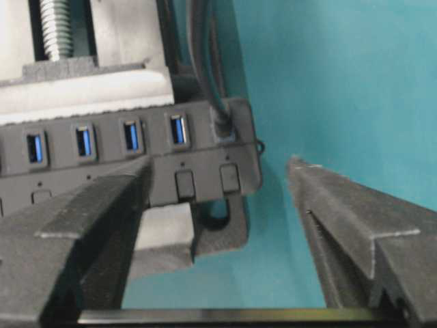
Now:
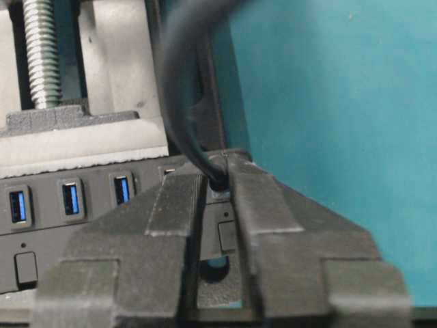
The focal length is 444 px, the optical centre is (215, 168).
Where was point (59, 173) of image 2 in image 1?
[72, 119]
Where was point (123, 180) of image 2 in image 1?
[132, 126]
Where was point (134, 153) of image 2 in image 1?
[142, 101]
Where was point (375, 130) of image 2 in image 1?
[369, 91]
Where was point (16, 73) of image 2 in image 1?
[30, 28]
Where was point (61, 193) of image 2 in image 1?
[74, 137]
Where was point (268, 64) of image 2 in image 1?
[267, 27]
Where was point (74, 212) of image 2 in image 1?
[87, 154]
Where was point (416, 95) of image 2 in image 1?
[408, 57]
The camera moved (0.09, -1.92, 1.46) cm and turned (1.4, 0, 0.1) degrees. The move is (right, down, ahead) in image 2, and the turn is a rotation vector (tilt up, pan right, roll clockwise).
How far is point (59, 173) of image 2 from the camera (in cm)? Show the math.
Match in image 1: (72, 119)
Lens distortion: small
With the camera's turn undone = (72, 119) rotated by (-1.4, 0, -0.1) degrees = (72, 130)
Shift in y = 130 - 173 = -43 px
Pixels from centre = 130 - 168 = -38 px
Depth = (focal length * move down - pixels from centre * move ahead) / shift = (444 * (-1.92) - (-38) * 1.46) / (-43) = (-852.48 - (-55.48)) / (-43) = -797 / (-43) = 18.5 cm
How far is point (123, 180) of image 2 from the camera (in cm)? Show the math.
Match in image 1: (132, 126)
Lens distortion: small
With the camera's turn undone = (132, 126) rotated by (-1.4, 0, -0.1) degrees = (132, 137)
Shift in y = 137 - 180 = -43 px
Pixels from centre = 137 - 168 = -31 px
Depth = (focal length * move down - pixels from centre * move ahead) / shift = (444 * (-1.92) - (-31) * 1.46) / (-43) = (-852.48 - (-45.26)) / (-43) = -807.22 / (-43) = 18.8 cm
